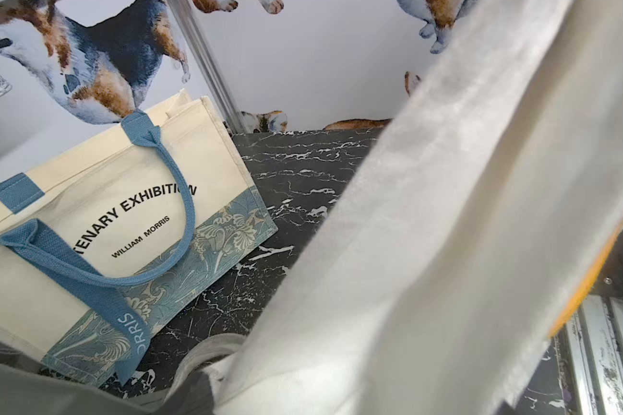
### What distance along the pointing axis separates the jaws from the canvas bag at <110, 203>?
11.3 in

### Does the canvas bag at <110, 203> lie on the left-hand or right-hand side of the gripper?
left

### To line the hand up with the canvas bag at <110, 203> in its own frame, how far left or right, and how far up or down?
left by 10.7 in, then down by 3.4 in

